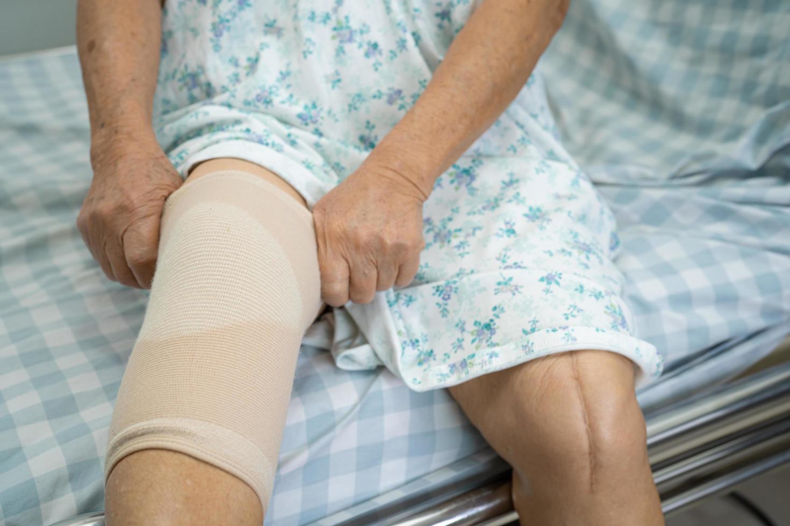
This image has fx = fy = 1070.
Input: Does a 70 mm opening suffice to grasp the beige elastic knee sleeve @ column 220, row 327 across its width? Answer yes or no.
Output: No
